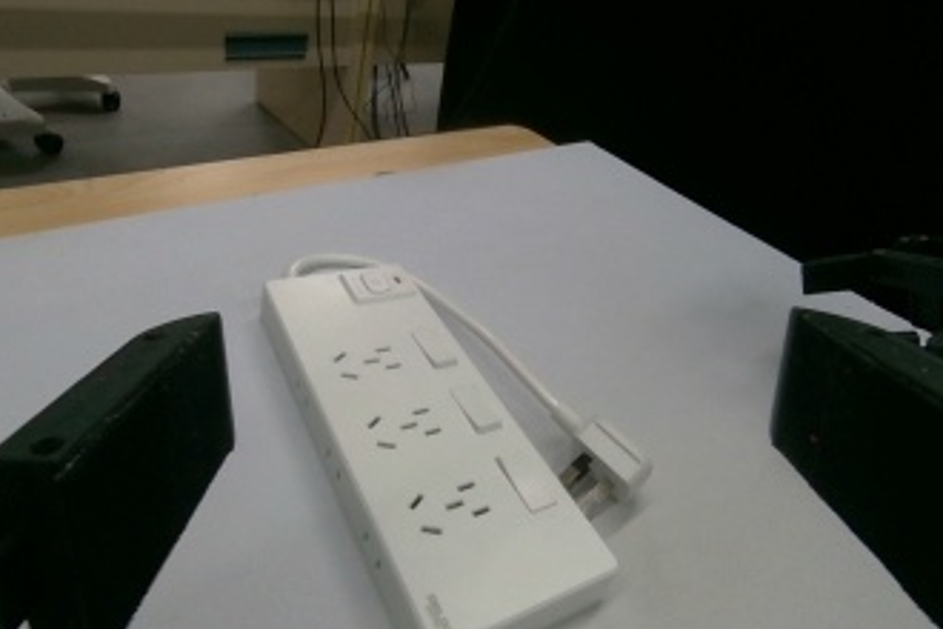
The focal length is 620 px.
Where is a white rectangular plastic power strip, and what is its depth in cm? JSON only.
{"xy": [490, 561], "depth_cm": 23.5}
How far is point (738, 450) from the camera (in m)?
0.344
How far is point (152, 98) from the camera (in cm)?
201.1
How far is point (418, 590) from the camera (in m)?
0.221
